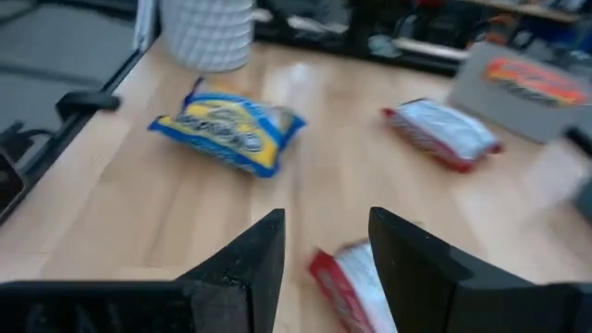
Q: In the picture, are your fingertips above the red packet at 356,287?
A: Yes.
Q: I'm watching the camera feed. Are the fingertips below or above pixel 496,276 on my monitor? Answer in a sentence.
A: In the picture, the fingertips are above pixel 496,276.
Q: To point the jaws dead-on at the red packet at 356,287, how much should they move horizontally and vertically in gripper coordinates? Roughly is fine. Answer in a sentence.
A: The sideways and vertical offset from the gripper's axis to the red packet at 356,287 is 0.03 m to the right and 0.09 m down.
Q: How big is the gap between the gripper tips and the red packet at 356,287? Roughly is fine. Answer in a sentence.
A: The distance separating the red packet at 356,287 from the fingertips is 0.12 m.
